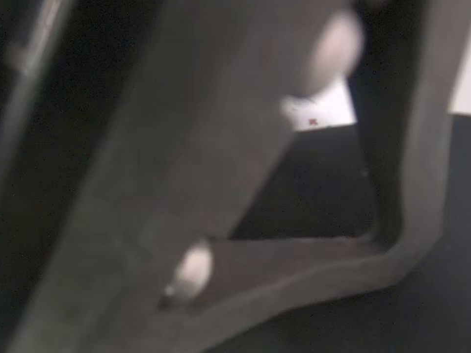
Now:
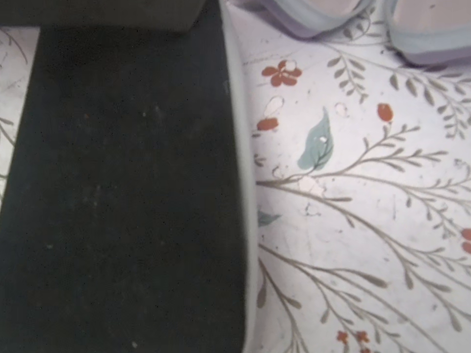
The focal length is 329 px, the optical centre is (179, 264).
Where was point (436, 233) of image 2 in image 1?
out of view
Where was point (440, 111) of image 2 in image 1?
out of view
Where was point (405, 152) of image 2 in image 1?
out of view
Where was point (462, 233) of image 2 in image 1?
out of view
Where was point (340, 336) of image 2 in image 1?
out of view
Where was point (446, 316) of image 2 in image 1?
out of view
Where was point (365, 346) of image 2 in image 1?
out of view
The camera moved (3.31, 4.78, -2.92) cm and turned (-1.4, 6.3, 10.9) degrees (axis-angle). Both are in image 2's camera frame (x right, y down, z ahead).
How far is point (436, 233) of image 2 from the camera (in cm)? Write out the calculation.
Match in image 1: out of view, so can't triangulate
Depth by eye ≈ 12.0 cm
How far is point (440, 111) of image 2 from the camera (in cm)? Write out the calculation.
Match in image 1: out of view, so can't triangulate
Depth by eye ≈ 13.9 cm
